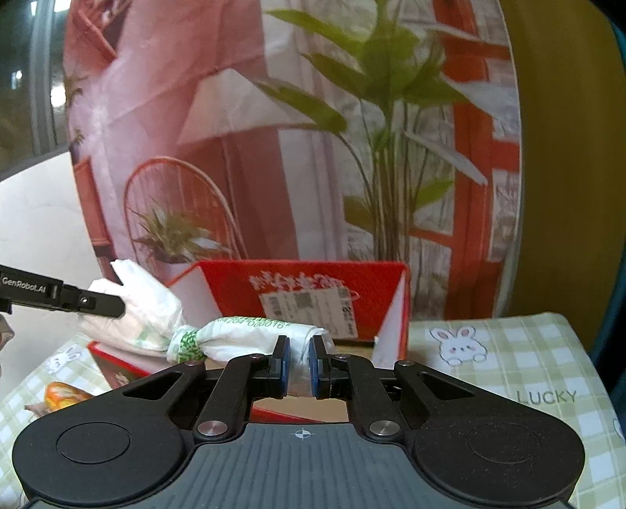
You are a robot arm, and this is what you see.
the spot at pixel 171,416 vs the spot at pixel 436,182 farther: The spot at pixel 436,182.
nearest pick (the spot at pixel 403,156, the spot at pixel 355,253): The spot at pixel 403,156.
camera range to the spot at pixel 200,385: 82 mm.
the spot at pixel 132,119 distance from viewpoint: 552 mm.
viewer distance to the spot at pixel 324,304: 383 mm.
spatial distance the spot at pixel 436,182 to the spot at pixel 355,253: 196 mm.
